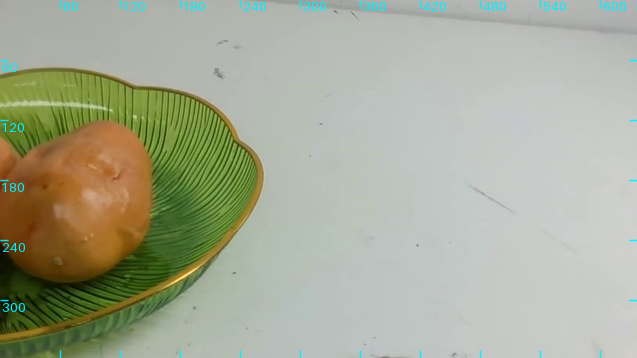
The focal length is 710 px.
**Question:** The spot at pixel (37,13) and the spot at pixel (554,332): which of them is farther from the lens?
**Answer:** spot at pixel (37,13)

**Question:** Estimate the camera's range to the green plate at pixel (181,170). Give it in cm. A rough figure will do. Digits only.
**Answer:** 42

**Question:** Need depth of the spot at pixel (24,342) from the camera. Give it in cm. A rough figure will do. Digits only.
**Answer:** 26

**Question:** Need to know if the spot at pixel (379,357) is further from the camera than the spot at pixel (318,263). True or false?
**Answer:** false

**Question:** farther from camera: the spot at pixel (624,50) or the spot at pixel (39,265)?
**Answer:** spot at pixel (624,50)

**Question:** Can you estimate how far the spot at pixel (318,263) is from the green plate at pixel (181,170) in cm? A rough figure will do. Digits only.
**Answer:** 10

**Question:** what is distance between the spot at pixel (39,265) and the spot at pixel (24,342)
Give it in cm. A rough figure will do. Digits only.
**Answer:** 5

